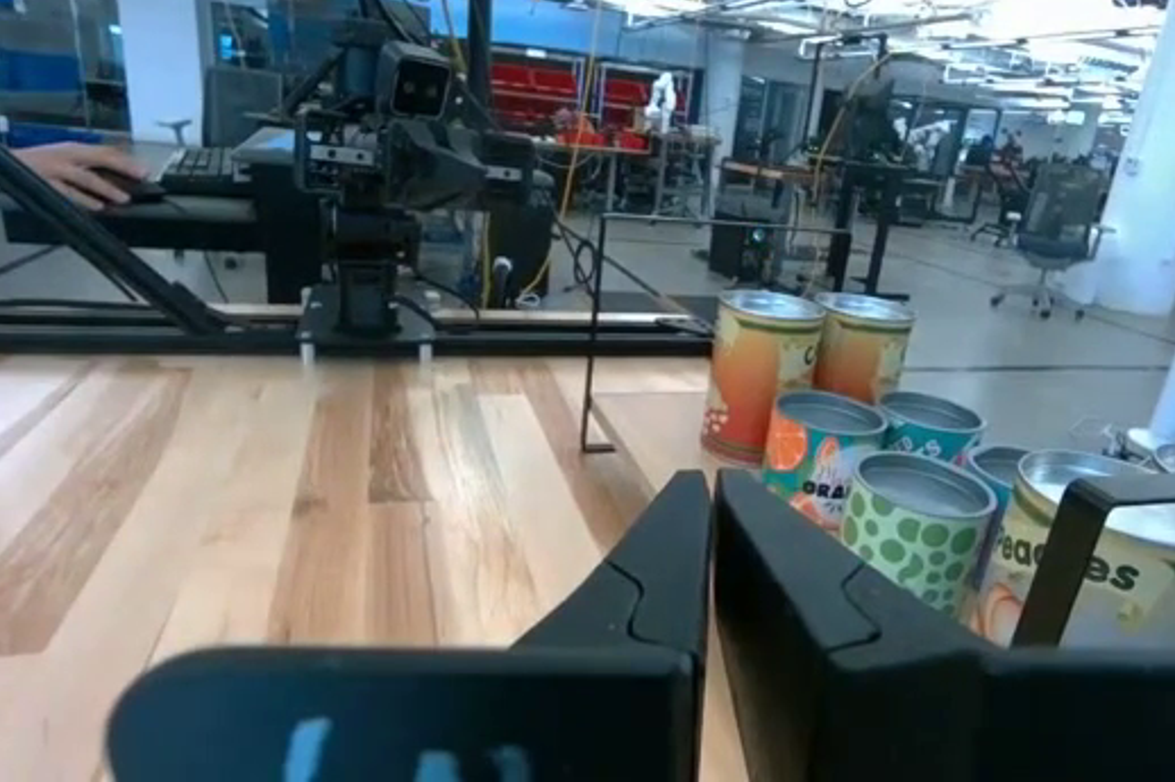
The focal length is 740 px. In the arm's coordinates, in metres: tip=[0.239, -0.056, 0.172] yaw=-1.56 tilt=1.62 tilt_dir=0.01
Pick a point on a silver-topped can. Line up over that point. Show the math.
Silver-topped can: at (1167, 547)
Where the gripper would land: below the picture
Error right in the picture ~ 0.149 m
Error up in the picture ~ 0.090 m
Picture right, in the arm's axes = (cos(yaw), sin(yaw)) = (cos(-1.56), sin(-1.56)) = (0.011, -1.000)
Picture up, in the arm's axes = (-sin(yaw), cos(yaw)) = (1.000, 0.011)
Move = error right * picture right + error up * picture up = 0.149 * (0.011, -1.000) + 0.090 * (1.000, 0.011) = (0.092, -0.148) m
Target = tip + move = (0.239, -0.056) + (0.092, -0.148) = (0.331, -0.204) m
Length of the move = sqrt(0.092**2 + (-0.148)**2) = 0.174 m
Lined up before the move (within 0.02 m)? 0.174 >= 0.02, so no
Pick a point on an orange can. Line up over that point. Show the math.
Orange can: at (770, 325)
Where the gripper would land: below the picture
Error right in the picture ~ 0.074 m
Error up in the picture ~ 0.338 m
Picture right, in the arm's axes = (cos(yaw), sin(yaw)) = (cos(-1.56), sin(-1.56)) = (0.011, -1.000)
Picture up, in the arm's axes = (-sin(yaw), cos(yaw)) = (1.000, 0.011)
Move = error right * picture right + error up * picture up = 0.074 * (0.011, -1.000) + 0.338 * (1.000, 0.011) = (0.339, -0.070) m
Target = tip + move = (0.239, -0.056) + (0.339, -0.070) = (0.578, -0.126) m
Length of the move = sqrt(0.339**2 + (-0.070)**2) = 0.346 m
Lined up before the move (within 0.02 m)? 0.346 >= 0.02, so no
